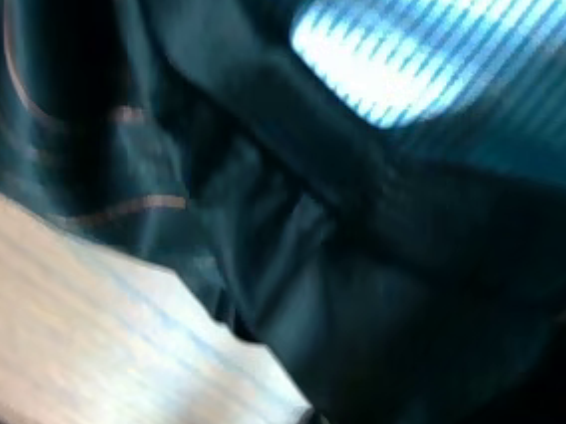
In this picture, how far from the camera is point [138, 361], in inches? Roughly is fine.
about 9 inches
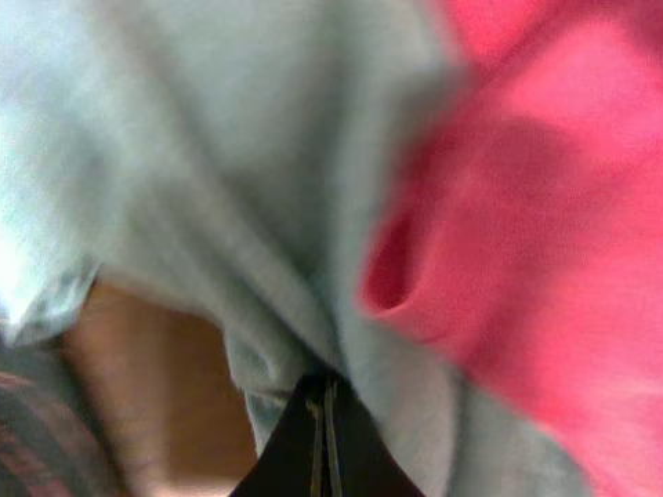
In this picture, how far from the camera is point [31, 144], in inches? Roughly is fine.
about 4 inches
